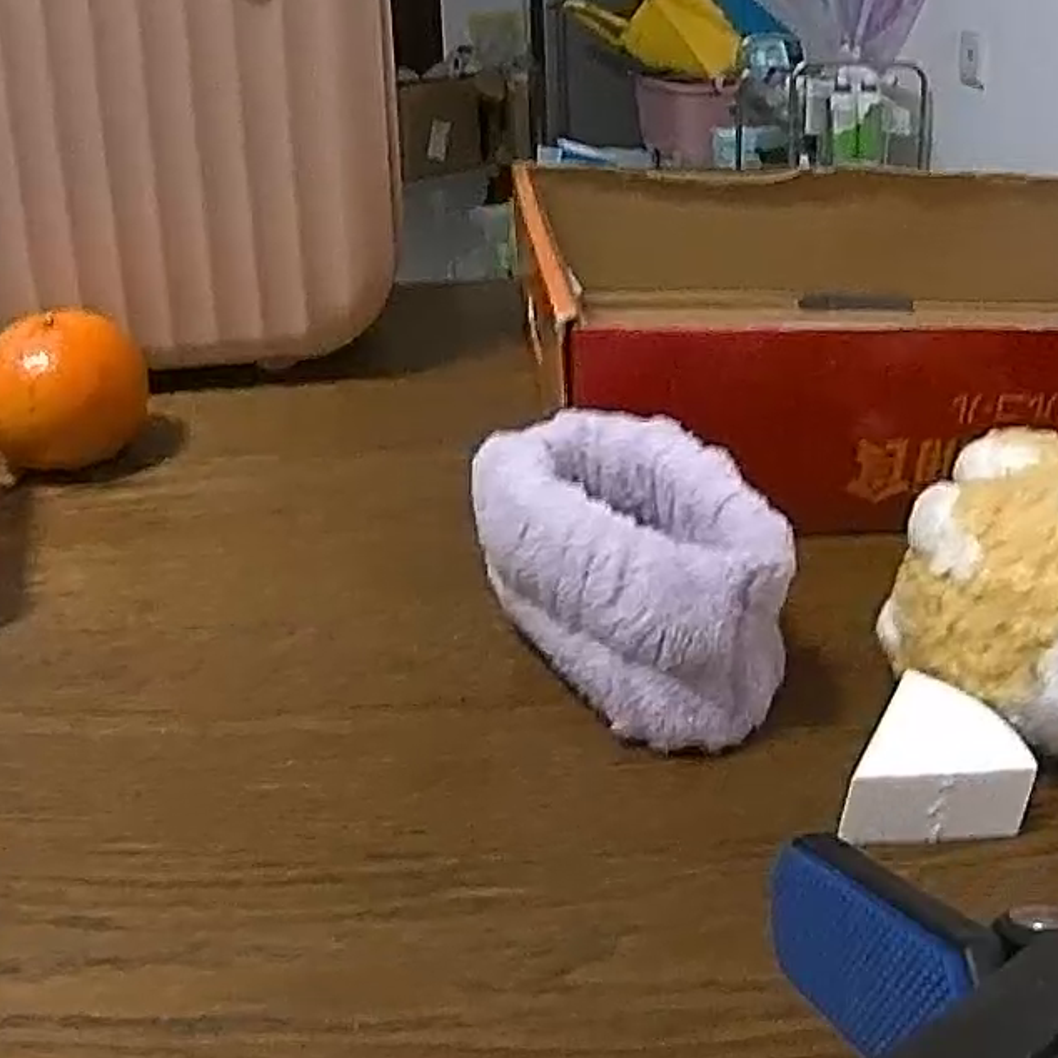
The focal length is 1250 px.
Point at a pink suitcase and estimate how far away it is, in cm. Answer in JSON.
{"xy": [19, 50], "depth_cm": 43.6}
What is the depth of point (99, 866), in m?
0.266
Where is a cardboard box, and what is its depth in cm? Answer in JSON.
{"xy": [835, 329], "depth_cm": 33.7}
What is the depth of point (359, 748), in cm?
29.9
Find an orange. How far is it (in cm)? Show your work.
Pixel: (55, 398)
Edge pixels: (60, 311), (60, 471)
Size in pixels = 471 - 311 = 160 px
True size ≈ 5.8 cm
Distance = focal length · true size / size in pixels = 1250 · 5.8 / 160 = 45.3 cm
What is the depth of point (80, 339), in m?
0.433
